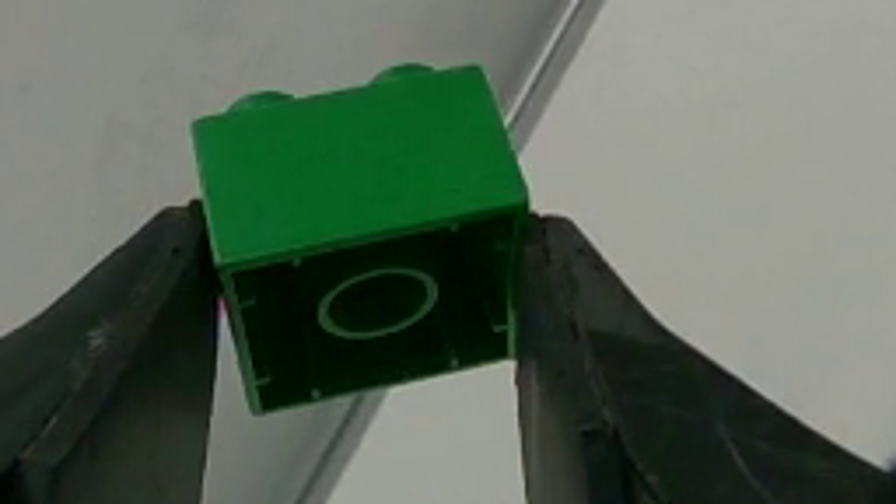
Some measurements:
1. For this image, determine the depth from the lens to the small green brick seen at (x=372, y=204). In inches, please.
5.1 in
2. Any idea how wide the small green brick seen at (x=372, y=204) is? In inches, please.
1.2 in
